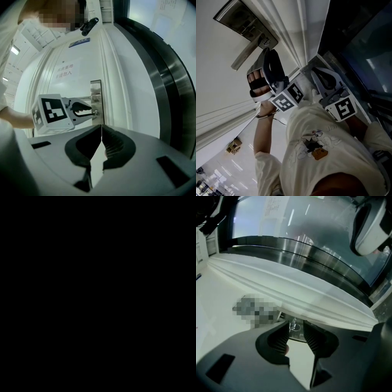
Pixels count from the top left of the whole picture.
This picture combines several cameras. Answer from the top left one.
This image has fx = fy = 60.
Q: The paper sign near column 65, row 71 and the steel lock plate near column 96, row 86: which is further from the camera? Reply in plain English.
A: Of the paper sign near column 65, row 71 and the steel lock plate near column 96, row 86, the more remote from the camera is the paper sign.
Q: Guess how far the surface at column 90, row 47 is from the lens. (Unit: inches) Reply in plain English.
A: The surface at column 90, row 47 appears at a camera distance of 18.9 in.
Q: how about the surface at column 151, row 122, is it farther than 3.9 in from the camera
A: yes
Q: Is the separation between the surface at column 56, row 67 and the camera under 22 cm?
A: no
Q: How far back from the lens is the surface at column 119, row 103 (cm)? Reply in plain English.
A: From the viewpoint of this photo, the surface at column 119, row 103 is 26.6 cm away.
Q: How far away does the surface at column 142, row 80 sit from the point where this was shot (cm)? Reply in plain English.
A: The z-distance from the camera to the surface at column 142, row 80 is 29.2 cm.
